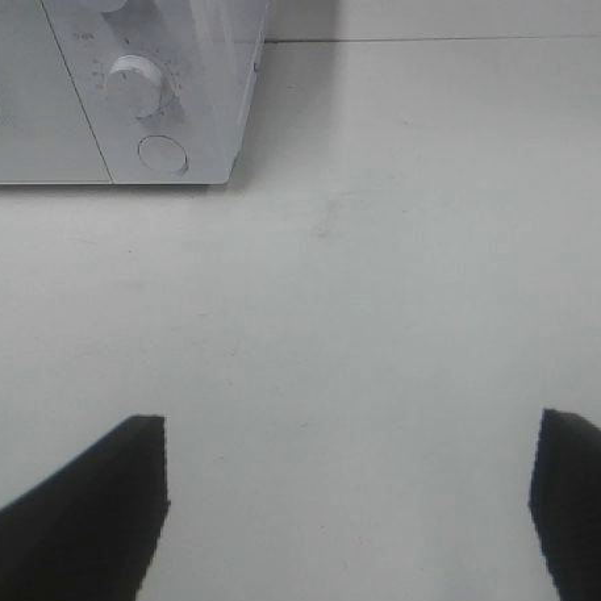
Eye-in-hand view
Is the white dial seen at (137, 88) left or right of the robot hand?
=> Measured against the claw, the white dial seen at (137, 88) lies left.
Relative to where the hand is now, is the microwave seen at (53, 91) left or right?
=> Relative to my fingers, the microwave is on my left.
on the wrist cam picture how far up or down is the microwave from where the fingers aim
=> In the end effector frame, the vertical misalignment between the approach axis and the microwave is 3.7cm up.
